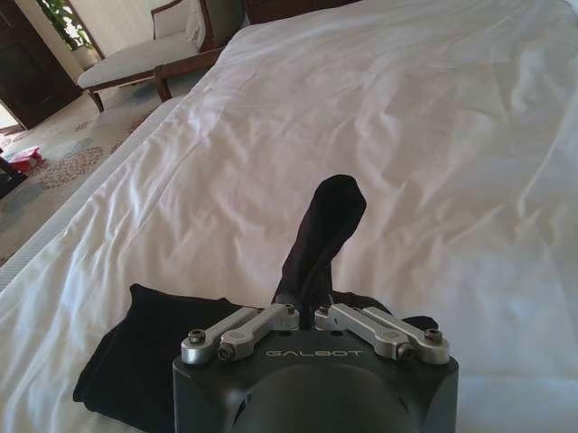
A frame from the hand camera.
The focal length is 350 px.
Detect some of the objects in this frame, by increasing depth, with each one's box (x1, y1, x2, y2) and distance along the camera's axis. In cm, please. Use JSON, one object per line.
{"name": "white cushion", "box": [186, 0, 206, 49], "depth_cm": 299.5}
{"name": "red box", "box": [9, 146, 45, 172], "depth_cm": 308.1}
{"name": "white cushion", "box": [78, 32, 199, 88], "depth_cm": 327.5}
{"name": "patterned rug", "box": [0, 74, 200, 266], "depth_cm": 334.2}
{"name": "upholstered chaise lounge", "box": [78, 0, 244, 112], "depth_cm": 342.5}
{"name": "dark wooden door", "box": [0, 0, 81, 129], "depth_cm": 425.6}
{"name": "green potted plant", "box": [36, 0, 99, 69], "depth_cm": 468.3}

